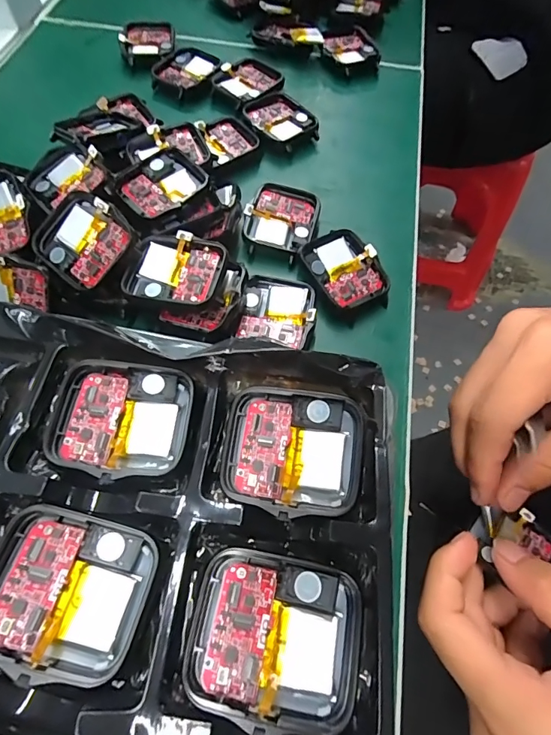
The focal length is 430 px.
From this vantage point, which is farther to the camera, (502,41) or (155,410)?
(502,41)

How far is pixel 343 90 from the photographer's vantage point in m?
0.302

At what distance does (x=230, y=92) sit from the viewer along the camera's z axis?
28.1cm

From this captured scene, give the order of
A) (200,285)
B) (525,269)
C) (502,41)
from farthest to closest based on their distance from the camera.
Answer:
(525,269), (502,41), (200,285)

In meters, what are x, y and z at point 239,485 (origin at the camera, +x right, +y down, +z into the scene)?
(-0.011, 0.037, 0.132)

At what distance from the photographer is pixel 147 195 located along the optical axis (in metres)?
0.215

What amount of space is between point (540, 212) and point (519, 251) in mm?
192

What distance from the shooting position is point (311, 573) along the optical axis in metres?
0.115

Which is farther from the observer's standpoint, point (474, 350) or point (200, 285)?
point (474, 350)

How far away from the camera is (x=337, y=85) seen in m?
0.303

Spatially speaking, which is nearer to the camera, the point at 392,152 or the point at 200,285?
the point at 200,285

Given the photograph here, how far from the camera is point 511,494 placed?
208 millimetres

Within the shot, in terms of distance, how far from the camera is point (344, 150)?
27.2 cm

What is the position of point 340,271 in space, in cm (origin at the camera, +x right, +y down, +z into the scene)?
(3.3, -4.9, 21.9)

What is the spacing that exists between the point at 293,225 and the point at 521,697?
8.86 inches

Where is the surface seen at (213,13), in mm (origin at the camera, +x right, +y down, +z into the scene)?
(-50, -285, 344)

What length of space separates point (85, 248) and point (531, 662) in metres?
0.282

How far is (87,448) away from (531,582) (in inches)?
7.46

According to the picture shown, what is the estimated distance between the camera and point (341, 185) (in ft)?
0.848

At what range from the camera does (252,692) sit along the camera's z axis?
0.106 meters

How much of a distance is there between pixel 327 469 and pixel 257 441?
0.023 m

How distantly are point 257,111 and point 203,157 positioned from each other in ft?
0.205

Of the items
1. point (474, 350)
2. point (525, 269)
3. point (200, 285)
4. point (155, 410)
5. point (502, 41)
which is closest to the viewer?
point (155, 410)
